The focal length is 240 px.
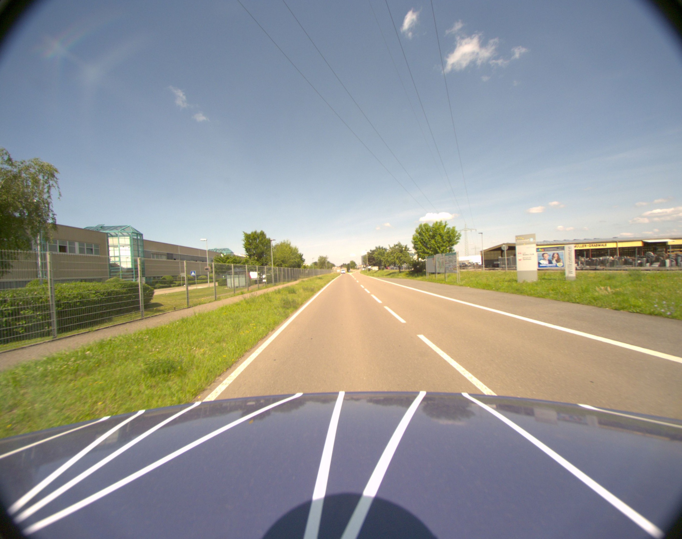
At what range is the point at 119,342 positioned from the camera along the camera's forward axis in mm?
5858

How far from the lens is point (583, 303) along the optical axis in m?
9.15

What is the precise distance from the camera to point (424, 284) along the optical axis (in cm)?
2224

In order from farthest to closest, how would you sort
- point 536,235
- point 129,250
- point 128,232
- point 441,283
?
point 129,250
point 128,232
point 441,283
point 536,235

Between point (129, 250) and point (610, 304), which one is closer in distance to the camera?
point (610, 304)

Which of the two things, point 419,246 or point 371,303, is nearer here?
point 371,303

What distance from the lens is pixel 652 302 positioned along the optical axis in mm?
8035

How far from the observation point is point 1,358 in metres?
5.83

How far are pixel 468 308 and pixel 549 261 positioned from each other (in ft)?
29.7

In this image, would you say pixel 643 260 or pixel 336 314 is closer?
pixel 336 314

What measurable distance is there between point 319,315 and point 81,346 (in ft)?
20.2

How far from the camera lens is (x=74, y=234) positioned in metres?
35.1

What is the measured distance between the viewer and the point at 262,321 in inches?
297

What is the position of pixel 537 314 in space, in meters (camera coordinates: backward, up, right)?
(-7.83, -1.40, 6.38)

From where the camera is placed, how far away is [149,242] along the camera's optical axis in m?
50.2

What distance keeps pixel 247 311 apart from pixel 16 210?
12.7 metres

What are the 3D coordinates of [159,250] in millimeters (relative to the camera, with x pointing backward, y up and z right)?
(-53002, 4664, -40494)

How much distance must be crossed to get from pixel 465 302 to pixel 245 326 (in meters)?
9.58

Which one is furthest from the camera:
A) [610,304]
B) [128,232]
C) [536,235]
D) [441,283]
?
[128,232]

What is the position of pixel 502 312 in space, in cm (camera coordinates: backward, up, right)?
(-854, -143, 572)

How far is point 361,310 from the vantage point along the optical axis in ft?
31.9

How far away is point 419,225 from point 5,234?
3427 centimetres

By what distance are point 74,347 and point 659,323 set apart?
47.8ft
